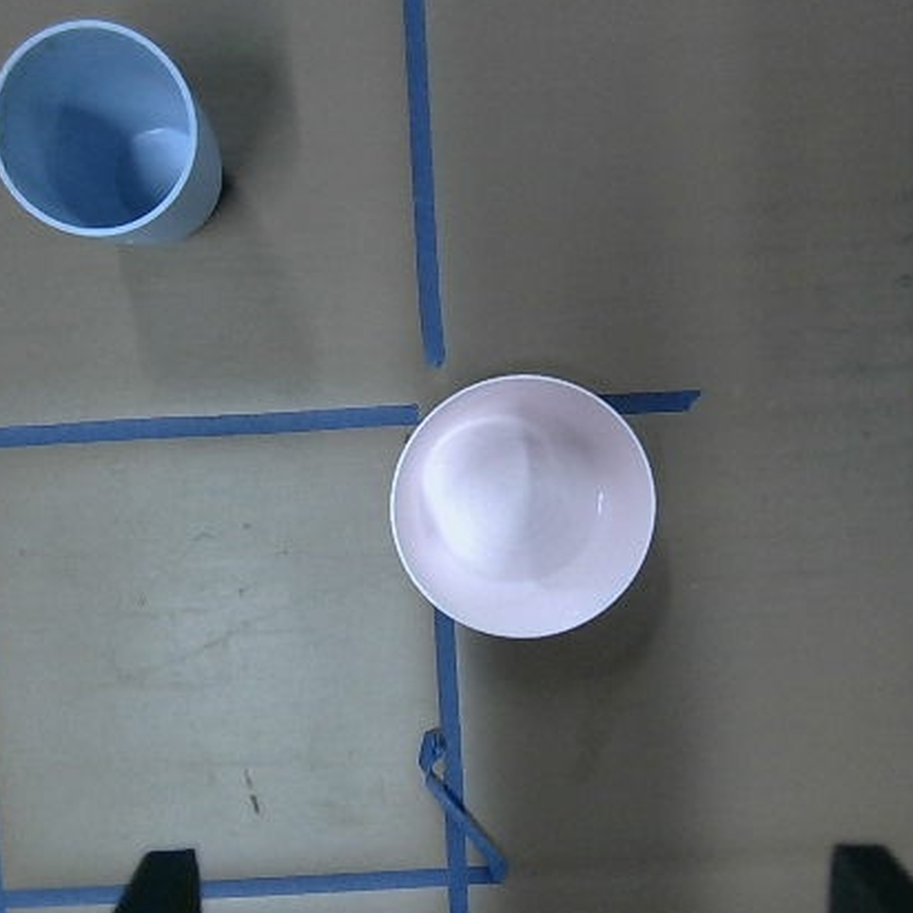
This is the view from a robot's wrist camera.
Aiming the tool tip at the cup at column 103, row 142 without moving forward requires 16.8 cm left and 18.3 cm up.
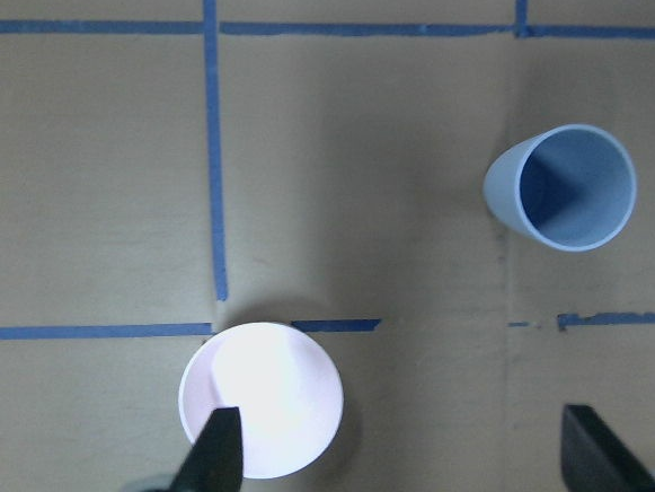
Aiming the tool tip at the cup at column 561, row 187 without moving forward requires 14.0 cm right and 5.9 cm up.
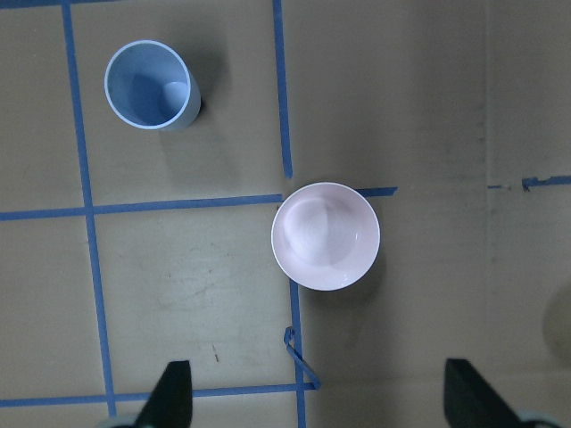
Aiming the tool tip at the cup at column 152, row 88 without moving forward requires 16.5 cm left and 16.7 cm up.
